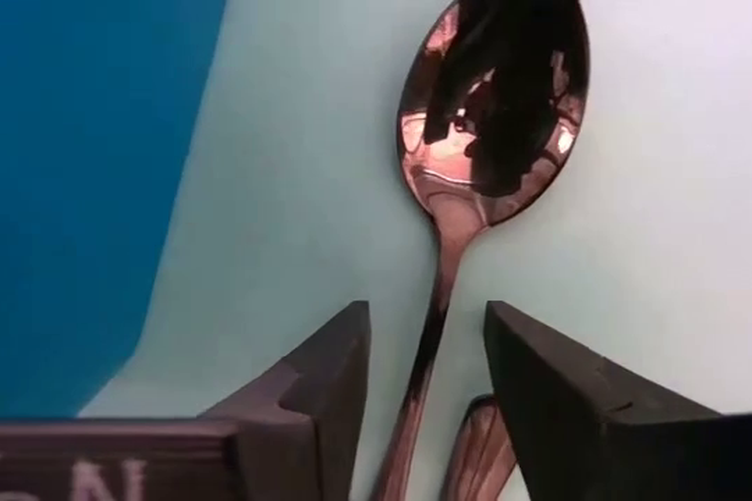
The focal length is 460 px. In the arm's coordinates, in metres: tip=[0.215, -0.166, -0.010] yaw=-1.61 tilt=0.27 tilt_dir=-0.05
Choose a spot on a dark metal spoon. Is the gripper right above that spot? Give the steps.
Dark metal spoon: at (497, 81)
Spot straight below the gripper: (438, 323)
Offset right in the picture ≈ 0.012 m
Offset up in the picture ≈ 0.056 m
Picture right, in the arm's axes = (cos(yaw), sin(yaw)) = (cos(-1.61), sin(-1.61)) = (-0.039, -0.999)
Picture up, in the arm's axes = (-sin(yaw), cos(yaw)) = (0.999, -0.039)
Move = offset right * picture right + offset up * picture up = 0.012 * (-0.039, -0.999) + 0.056 * (0.999, -0.039) = (0.055, -0.014) m
New position = tip + move = (0.215, -0.166) + (0.055, -0.014) = (0.270, -0.180) m
Distance to move = sqrt(0.055^2 + (-0.014)^2) = 0.057 m
Lined up (within 0.02 m)? 0.057 >= 0.02, so no
